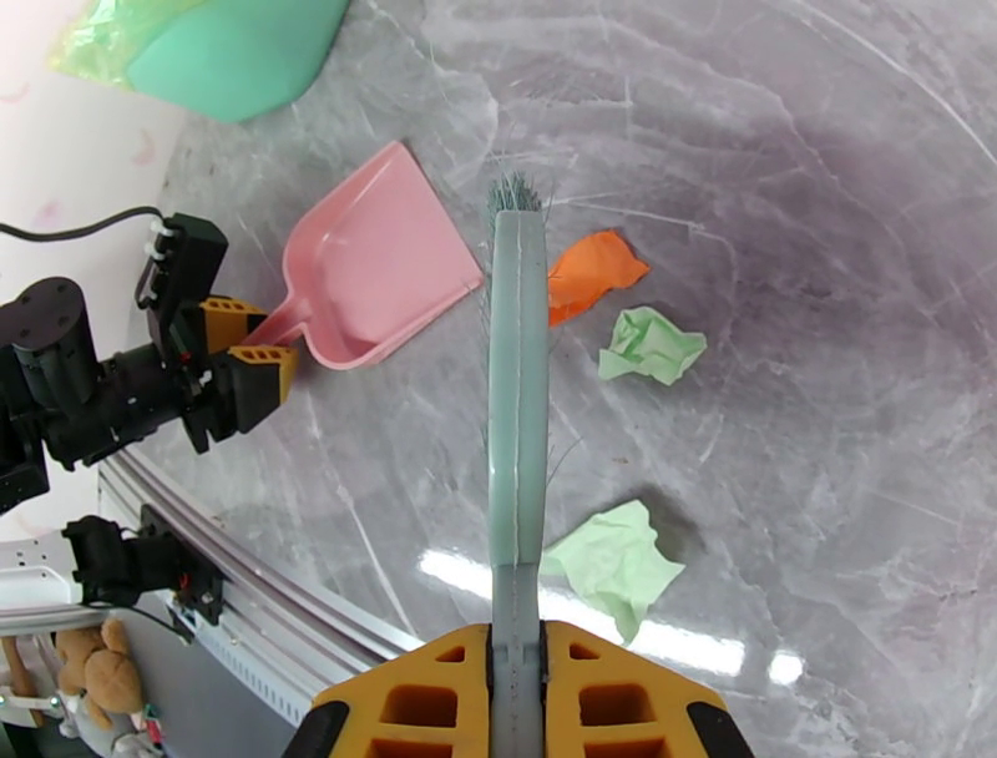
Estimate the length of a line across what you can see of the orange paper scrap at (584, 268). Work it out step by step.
Actual size: about 3.3 cm
Edge pixels: (572, 246), (600, 297)
Apparent size = sqrt((600 - 572)^2 + (297 - 246)^2) = 58 px
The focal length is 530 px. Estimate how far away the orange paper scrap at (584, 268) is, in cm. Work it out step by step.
Depth = focal length * actual size / apparent size = 530 * 3.3 / 58 = 30.2 cm
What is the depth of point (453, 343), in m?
0.332
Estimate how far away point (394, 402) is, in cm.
34.9
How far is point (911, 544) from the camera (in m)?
0.201
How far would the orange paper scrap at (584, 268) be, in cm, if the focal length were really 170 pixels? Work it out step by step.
Depth = focal length * actual size / apparent size = 170 * 3.3 / 58 = 9.7 cm
